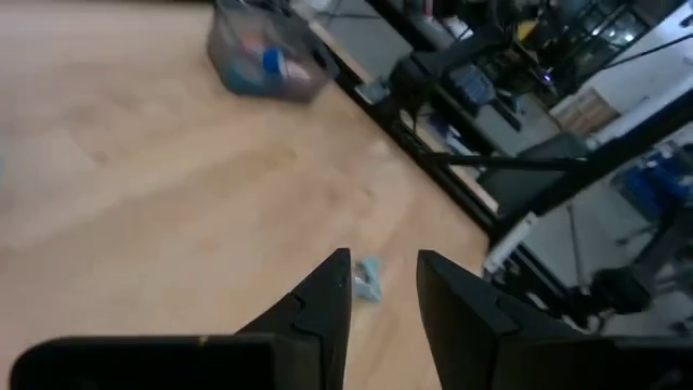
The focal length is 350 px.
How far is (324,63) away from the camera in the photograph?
2.104 feet

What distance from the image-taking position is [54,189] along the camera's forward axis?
309 mm

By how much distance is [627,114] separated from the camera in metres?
4.657

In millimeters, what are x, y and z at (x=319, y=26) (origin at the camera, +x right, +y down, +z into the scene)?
(-75, -440, 894)

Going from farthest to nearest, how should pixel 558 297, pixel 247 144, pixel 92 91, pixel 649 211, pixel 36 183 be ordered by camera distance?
1. pixel 649 211
2. pixel 558 297
3. pixel 247 144
4. pixel 92 91
5. pixel 36 183

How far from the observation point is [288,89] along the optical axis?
1.941 ft

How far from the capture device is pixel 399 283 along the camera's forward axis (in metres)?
0.508

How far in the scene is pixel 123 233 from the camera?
32.2cm

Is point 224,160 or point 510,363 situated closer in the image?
point 510,363

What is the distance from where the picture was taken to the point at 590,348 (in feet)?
0.128

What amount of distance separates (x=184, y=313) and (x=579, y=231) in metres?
4.669

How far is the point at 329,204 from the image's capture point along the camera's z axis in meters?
0.521

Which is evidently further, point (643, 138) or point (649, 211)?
point (649, 211)

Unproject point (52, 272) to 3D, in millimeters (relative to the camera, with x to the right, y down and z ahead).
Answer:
(-233, 58, 272)

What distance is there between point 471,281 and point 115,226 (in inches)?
13.48

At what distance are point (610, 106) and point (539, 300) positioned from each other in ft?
16.980

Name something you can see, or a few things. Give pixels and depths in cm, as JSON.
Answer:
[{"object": "remover", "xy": [368, 281], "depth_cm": 45.2}]

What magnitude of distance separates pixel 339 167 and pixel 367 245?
0.149 meters
